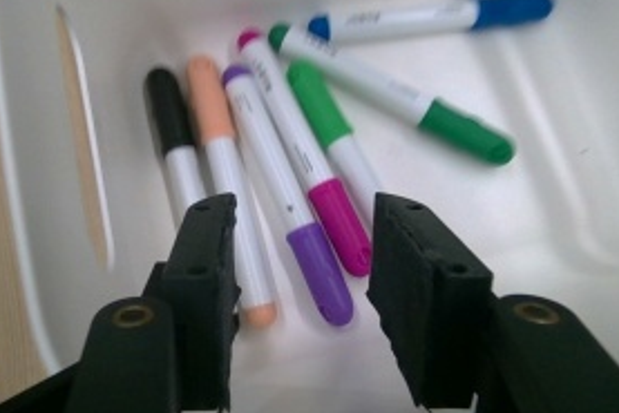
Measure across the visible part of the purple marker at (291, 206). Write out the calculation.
Real span ~ 13.4 cm
Edge pixels: (229, 67), (345, 324)
Span in the image = sqrt((345 - 229)**2 + (324 - 67)**2) = 282 px
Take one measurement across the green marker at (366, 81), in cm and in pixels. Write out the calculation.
Real span ~ 13.4 cm
Edge pixels: (272, 33), (511, 155)
Span in the image = sqrt((511 - 272)**2 + (155 - 33)**2) = 268 px
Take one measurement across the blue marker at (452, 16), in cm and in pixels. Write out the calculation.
Real span ~ 12.9 cm
Edge pixels: (312, 33), (553, 4)
Span in the image = sqrt((553 - 312)**2 + (33 - 4)**2) = 243 px
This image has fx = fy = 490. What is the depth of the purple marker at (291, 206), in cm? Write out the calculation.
Distance from the camera = focal length * real span / span in the image = 490 * 13.4 / 282 = 23.3 cm
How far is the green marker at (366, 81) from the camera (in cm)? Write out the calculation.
Distance from the camera = focal length * real span / span in the image = 490 * 13.4 / 268 = 24.5 cm
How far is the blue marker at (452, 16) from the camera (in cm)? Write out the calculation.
Distance from the camera = focal length * real span / span in the image = 490 * 12.9 / 243 = 26.0 cm
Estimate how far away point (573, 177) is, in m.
0.251
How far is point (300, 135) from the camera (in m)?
0.235
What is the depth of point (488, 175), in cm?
25.1
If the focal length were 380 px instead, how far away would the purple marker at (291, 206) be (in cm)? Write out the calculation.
Distance from the camera = focal length * real span / span in the image = 380 * 13.4 / 282 = 18.1 cm
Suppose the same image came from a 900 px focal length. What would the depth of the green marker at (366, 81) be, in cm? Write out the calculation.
Distance from the camera = focal length * real span / span in the image = 900 * 13.4 / 268 = 45.0 cm
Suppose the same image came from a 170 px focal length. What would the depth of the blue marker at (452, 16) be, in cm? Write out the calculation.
Distance from the camera = focal length * real span / span in the image = 170 * 12.9 / 243 = 9.0 cm
